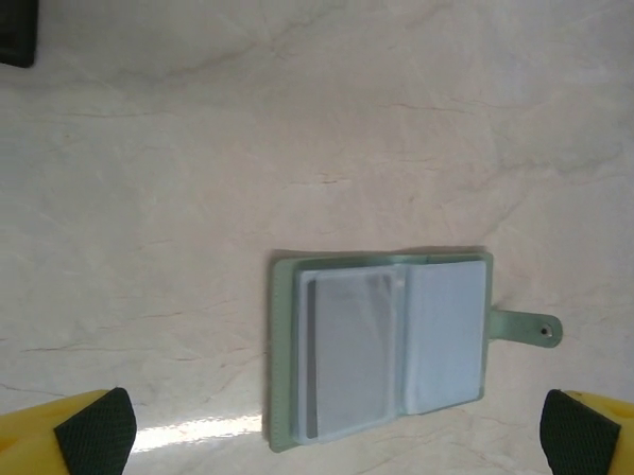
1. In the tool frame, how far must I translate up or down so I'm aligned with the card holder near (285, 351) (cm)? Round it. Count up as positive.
-7
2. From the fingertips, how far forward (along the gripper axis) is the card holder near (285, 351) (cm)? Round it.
11
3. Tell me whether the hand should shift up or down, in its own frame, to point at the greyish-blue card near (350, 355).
down
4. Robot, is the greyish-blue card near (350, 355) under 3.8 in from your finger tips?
No
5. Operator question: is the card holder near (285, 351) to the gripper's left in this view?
Yes
